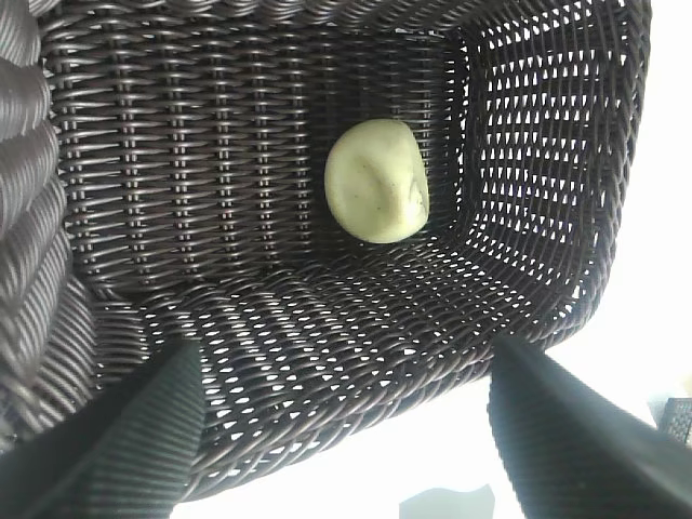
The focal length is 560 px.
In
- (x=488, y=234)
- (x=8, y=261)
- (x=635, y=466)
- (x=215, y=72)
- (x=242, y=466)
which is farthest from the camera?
(x=488, y=234)

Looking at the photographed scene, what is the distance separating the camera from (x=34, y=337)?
6.01 inches

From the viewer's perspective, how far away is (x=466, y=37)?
13.35 inches

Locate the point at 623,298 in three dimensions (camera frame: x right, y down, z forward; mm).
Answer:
(274, 56, 568)

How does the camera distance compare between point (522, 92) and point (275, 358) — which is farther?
point (522, 92)

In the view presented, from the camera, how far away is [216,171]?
0.885ft

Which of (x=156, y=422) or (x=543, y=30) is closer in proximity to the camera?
(x=156, y=422)

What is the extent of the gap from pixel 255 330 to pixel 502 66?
209 millimetres

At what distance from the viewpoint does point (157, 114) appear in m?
0.247

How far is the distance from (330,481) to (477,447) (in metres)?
0.153

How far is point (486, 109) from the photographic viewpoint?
342mm

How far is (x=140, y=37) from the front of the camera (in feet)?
0.769

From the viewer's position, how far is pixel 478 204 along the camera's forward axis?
35.6 centimetres

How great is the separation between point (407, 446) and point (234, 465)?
25.8 cm

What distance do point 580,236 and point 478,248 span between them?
2.60 inches

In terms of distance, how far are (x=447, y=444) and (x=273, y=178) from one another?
28.1cm

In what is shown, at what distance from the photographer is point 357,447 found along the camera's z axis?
0.391 meters

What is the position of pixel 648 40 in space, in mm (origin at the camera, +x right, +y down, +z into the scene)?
(140, -96, 267)

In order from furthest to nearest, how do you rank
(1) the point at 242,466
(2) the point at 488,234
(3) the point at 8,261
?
(2) the point at 488,234, (1) the point at 242,466, (3) the point at 8,261

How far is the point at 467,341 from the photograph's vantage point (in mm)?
264

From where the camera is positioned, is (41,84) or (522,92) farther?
(522,92)

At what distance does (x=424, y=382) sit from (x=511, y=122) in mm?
171

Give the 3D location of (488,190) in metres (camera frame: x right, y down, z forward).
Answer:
(0.085, -0.033, 0.349)
